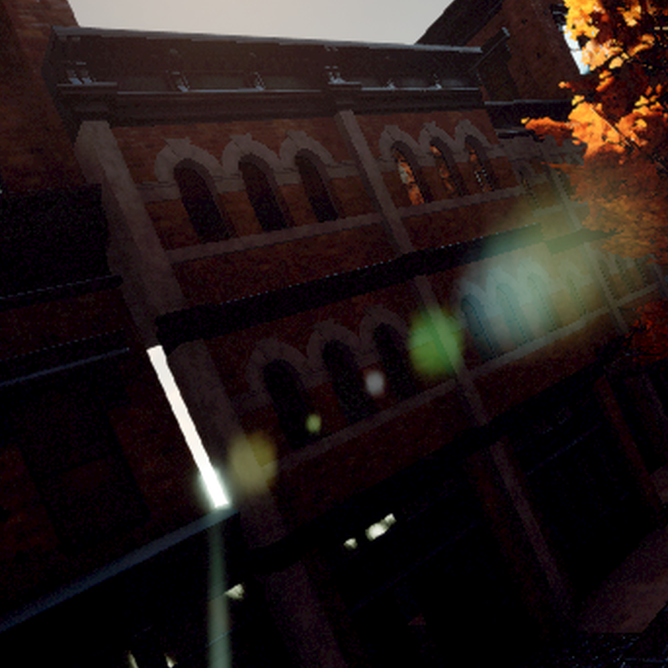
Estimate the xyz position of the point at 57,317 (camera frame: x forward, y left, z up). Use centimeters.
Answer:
(738, 322, 16)

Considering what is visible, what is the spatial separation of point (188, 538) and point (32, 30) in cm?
655

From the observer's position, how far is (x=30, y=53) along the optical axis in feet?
26.8

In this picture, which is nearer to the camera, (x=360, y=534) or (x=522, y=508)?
(x=360, y=534)

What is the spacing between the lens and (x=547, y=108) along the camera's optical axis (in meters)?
17.2

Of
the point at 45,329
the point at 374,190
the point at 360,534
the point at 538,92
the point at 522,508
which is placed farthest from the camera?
the point at 538,92

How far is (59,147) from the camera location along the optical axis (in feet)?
26.7

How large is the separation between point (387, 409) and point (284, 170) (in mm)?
3667

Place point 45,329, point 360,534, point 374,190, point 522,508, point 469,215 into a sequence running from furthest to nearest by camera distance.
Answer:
point 469,215
point 374,190
point 522,508
point 360,534
point 45,329

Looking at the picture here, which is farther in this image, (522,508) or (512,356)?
(512,356)

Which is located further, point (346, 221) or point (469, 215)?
point (469, 215)

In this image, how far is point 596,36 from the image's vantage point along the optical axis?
12.1 meters

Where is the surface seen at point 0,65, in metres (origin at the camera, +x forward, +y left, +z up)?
(8.17, 4.09, 3.24)

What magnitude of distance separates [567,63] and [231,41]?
14418 millimetres

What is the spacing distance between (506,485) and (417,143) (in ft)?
19.5

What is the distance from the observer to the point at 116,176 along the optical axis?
751 centimetres

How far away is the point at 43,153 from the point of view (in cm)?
805

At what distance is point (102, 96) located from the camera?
765 cm

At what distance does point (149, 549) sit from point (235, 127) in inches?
225

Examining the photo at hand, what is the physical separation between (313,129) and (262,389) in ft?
14.2

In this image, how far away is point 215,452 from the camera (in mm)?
7244

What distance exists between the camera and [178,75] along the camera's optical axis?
8.63 meters

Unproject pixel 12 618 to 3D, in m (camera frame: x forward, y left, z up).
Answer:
(5.68, 3.05, -2.71)
